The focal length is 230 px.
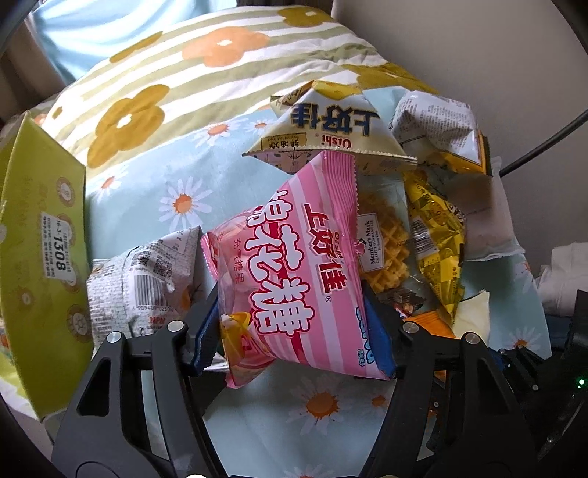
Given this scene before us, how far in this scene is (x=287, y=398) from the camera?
5.67 inches

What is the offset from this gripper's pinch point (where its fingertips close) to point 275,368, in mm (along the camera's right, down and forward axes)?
(-14, 80, 22)

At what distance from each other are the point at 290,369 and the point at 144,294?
0.398ft

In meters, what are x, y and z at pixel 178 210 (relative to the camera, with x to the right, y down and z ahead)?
(-0.105, -0.012, 0.188)

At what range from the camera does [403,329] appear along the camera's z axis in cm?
7.1

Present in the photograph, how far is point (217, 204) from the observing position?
19.2 centimetres

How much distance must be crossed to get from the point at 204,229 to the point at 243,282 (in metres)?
0.109

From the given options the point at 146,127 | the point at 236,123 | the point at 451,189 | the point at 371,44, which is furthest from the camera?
the point at 371,44

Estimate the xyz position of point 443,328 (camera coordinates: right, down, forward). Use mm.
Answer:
(112, 78, 129)

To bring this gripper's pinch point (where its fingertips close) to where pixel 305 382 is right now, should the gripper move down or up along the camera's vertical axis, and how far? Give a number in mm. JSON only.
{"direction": "down", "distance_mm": 93}

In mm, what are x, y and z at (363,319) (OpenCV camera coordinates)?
(31, 42, 90)

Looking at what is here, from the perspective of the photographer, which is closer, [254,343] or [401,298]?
[254,343]

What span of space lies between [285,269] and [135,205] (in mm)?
185

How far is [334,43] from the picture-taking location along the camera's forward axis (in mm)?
564

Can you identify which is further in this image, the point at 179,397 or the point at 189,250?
the point at 189,250

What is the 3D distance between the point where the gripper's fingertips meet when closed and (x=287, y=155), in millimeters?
83

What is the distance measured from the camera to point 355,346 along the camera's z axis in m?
0.084

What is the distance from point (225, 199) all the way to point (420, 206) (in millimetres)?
162

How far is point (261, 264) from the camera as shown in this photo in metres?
0.094

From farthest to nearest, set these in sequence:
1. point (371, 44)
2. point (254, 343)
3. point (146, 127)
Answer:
point (371, 44) → point (146, 127) → point (254, 343)

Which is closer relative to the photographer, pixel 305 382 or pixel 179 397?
pixel 179 397

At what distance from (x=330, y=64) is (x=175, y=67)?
47.8 centimetres

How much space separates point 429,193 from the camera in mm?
147

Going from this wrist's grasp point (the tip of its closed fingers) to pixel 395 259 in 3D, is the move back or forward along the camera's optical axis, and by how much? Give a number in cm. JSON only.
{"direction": "forward", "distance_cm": 3.0}

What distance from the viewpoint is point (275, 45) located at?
1.825ft

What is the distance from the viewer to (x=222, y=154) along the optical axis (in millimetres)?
211

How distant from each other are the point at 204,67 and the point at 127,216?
1.867 ft
